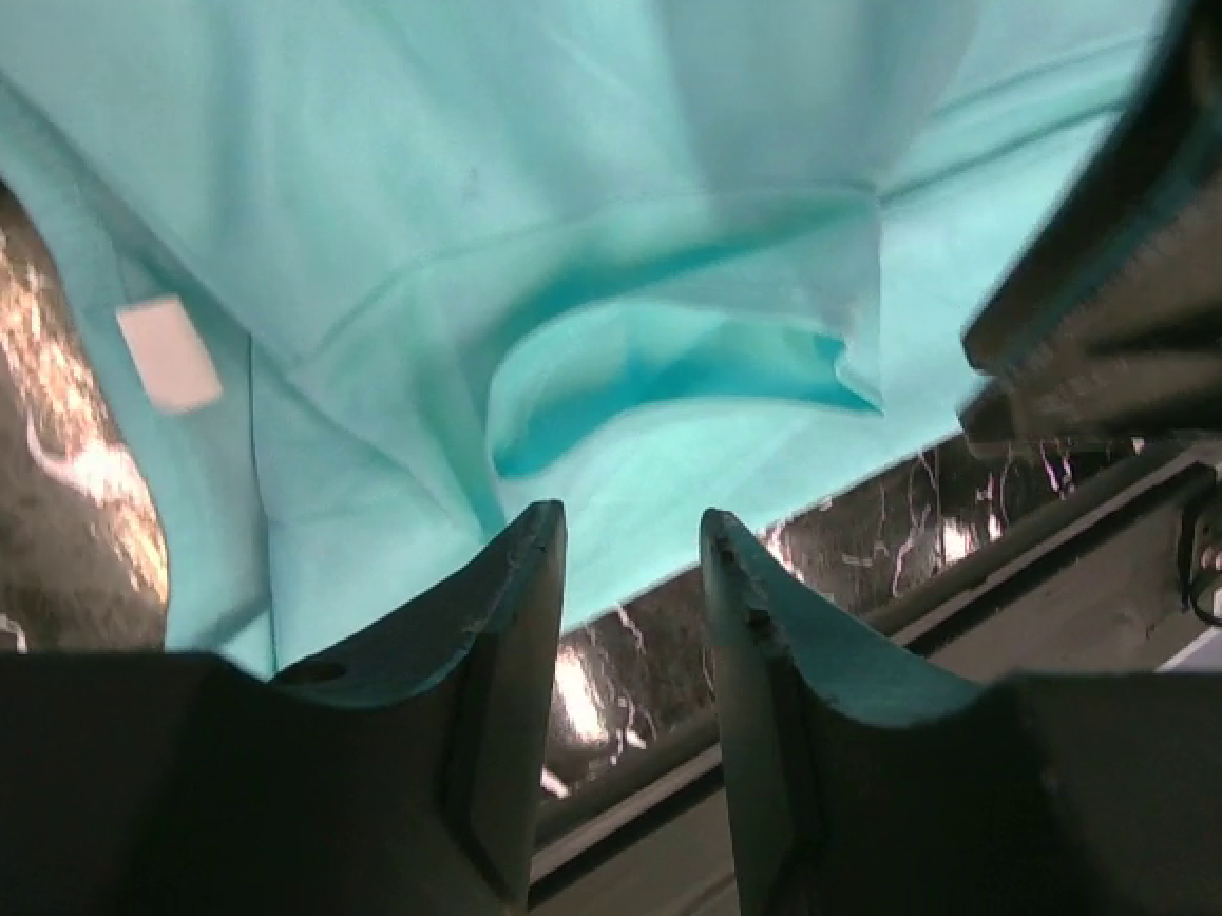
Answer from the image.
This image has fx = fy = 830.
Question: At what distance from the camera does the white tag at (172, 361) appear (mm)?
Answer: 188 mm.

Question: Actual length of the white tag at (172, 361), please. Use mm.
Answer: 26 mm.

